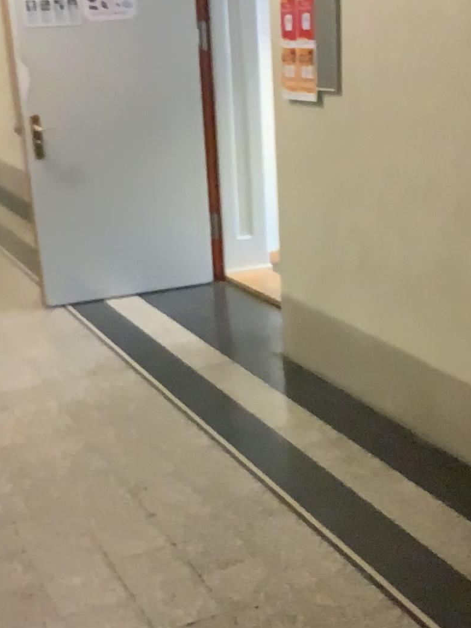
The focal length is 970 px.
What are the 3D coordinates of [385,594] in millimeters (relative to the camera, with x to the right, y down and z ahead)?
(403, 755, 2587)

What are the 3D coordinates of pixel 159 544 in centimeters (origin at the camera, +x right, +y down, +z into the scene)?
(-23, 69, 291)

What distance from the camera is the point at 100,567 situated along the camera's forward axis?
9.19 feet

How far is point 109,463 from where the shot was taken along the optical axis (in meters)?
3.48

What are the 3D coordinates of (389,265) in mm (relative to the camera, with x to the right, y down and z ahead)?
(575, -183, 3594)

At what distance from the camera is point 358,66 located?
3.58 metres

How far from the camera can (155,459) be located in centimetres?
350

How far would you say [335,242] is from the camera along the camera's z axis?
3.93 m

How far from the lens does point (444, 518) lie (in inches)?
117

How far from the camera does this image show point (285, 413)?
3824 mm

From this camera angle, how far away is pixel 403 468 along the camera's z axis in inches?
131

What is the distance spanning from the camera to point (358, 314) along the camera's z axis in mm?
3869
